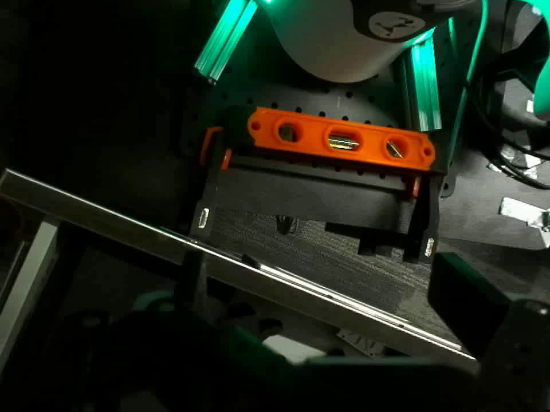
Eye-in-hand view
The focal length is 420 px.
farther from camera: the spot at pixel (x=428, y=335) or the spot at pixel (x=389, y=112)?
The spot at pixel (x=389, y=112)
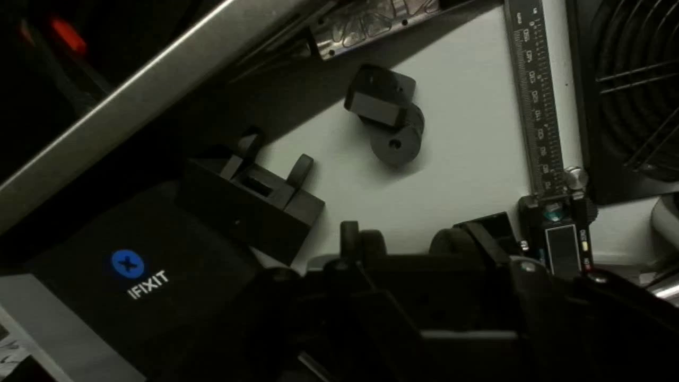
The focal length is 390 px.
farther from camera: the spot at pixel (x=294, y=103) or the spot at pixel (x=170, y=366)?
The spot at pixel (x=170, y=366)
